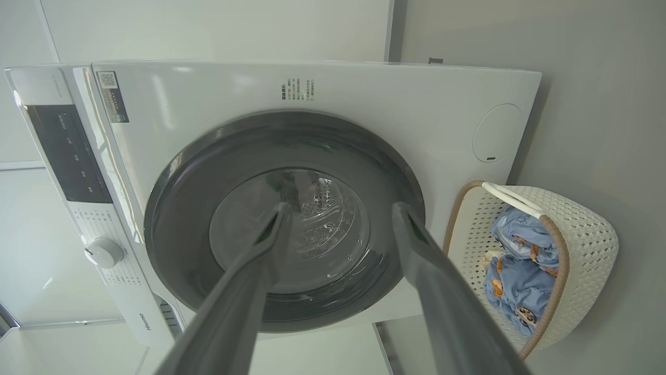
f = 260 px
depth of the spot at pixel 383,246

485 millimetres

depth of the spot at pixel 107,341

1159 millimetres

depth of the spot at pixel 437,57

722 millimetres

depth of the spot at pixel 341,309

561 millimetres

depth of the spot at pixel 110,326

1212 millimetres

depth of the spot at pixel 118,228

418 millimetres

